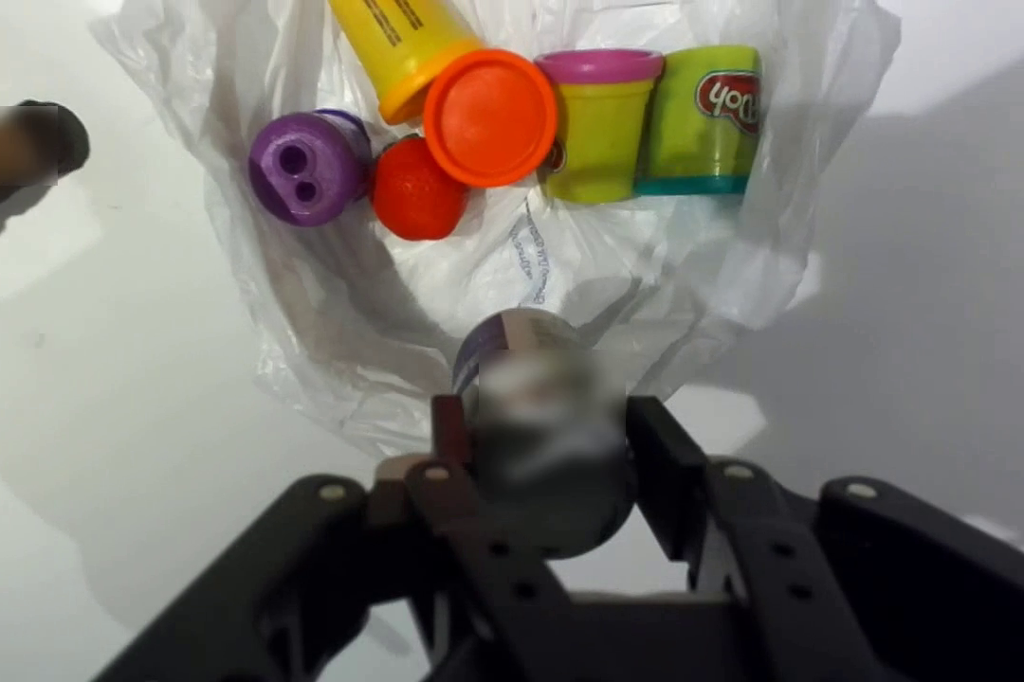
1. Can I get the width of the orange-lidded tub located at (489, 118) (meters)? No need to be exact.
Somewhere near 0.05 meters.
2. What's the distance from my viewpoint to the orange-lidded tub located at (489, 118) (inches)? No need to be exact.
Looks like 11 inches.
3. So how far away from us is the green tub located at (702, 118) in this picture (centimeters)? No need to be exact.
27 centimeters.
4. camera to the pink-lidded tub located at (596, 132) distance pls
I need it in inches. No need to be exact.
About 11 inches.
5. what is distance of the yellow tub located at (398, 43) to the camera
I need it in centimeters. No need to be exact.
It's about 27 centimeters away.
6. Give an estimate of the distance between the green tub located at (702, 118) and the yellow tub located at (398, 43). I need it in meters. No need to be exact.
0.12 meters
